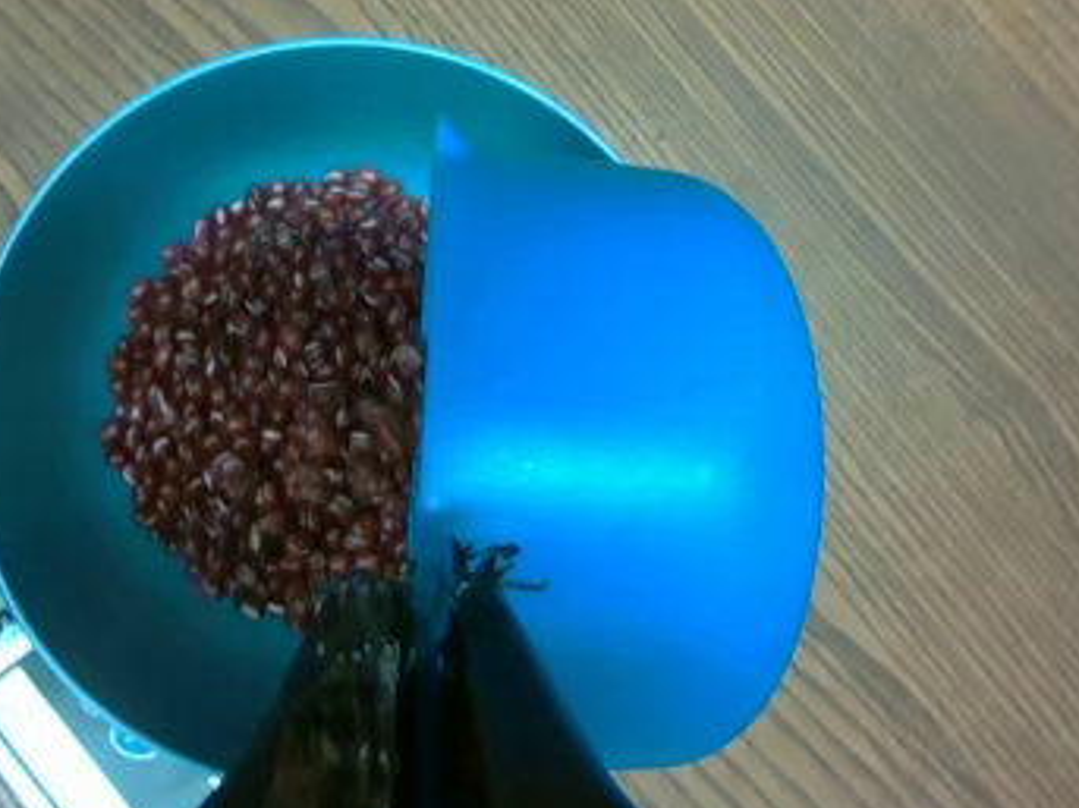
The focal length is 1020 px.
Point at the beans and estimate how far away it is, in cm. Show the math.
Position in the image: (262, 416)
Opposite edges: (238, 602), (288, 183)
Apparent size = √((288 − 238)² + (602 − 183)²) = 422 px
True size ≈ 11.3 cm
Distance = focal length × true size / apparent size = 1020 × 11.3 / 422 = 27.3 cm
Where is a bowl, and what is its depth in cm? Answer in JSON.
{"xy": [45, 432], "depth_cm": 24.8}
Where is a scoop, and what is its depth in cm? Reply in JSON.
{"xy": [627, 448], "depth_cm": 10.1}
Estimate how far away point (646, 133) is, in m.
0.35
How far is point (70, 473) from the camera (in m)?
0.26
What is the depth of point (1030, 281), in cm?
35.7
